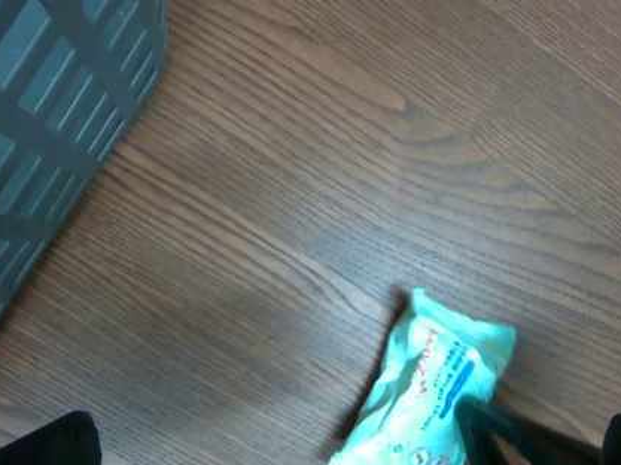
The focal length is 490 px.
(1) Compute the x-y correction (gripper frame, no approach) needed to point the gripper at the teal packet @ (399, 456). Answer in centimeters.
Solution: Right by 3.2 cm / down by 14.7 cm
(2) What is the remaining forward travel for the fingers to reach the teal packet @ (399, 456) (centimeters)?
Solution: 13.2 cm
